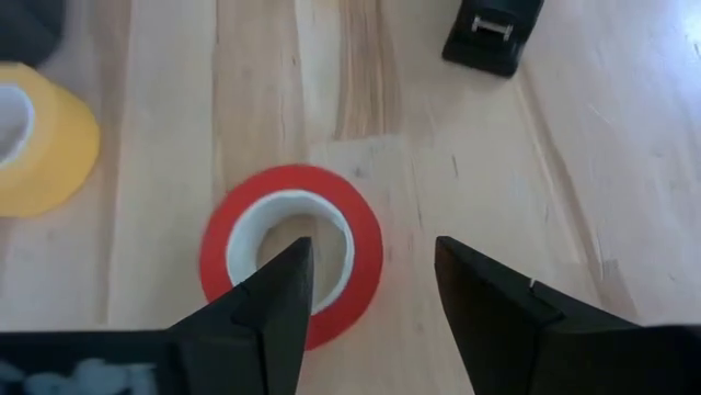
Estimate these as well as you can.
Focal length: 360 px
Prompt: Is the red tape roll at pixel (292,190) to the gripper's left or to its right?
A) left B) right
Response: A) left

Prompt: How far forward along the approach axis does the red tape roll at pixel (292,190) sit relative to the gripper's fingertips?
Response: 2.0 cm

